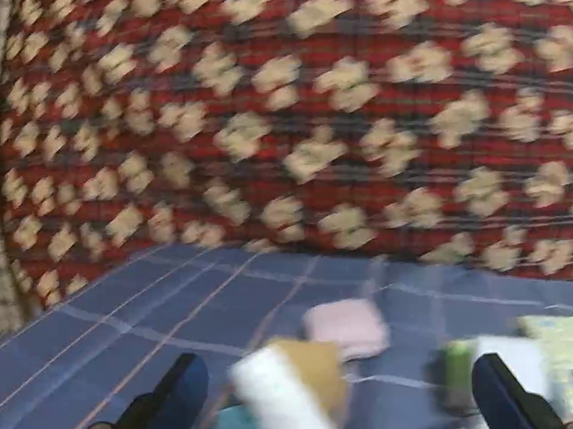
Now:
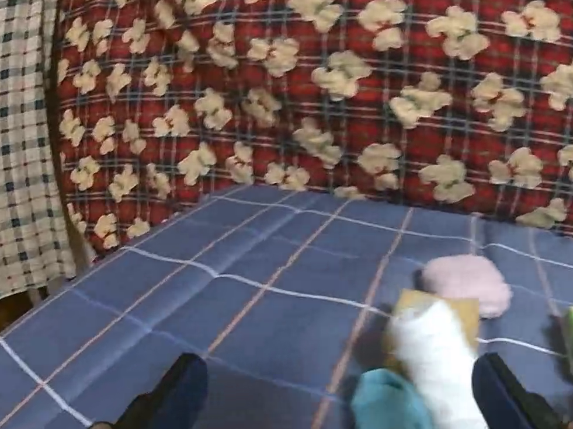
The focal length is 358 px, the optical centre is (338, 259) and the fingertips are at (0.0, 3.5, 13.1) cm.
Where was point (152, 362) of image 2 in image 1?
[70, 403]
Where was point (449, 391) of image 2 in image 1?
[285, 425]
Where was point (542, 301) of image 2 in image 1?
[431, 336]
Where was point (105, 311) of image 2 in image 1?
[34, 361]
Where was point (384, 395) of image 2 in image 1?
out of view
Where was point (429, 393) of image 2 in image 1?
[268, 426]
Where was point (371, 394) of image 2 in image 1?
[222, 428]
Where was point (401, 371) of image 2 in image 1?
[247, 409]
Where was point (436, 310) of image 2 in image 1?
[267, 356]
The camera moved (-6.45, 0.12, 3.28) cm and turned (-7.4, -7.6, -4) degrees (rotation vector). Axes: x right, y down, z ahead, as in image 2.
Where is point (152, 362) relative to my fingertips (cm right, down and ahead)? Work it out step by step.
Match in image 1: (70, 403)
Lens distortion: too large to triangulate
Depth by eye ≈ 21.2 cm
Right of the camera ≈ -12.6 cm
Down from the camera ≈ 6.9 cm
From the fingertips = (right, down, depth) - fingertips = (-12.6, 6.9, 21.2) - (0.0, 3.5, 13.1) = (-12.6, 3.4, 8.1) cm
Between the fingers? no
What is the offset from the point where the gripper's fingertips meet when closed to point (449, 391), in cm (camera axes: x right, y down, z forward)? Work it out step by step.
Match in image 1: (285, 425)
Lens distortion: too large to triangulate
Depth by eye ≈ 16.3 cm
Right of the camera ≈ 5.5 cm
Down from the camera ≈ 6.6 cm
From the fingertips = (right, down, depth) - fingertips = (5.5, 6.6, 16.3) - (0.0, 3.5, 13.1) = (5.5, 3.1, 3.2) cm
Between the fingers? no
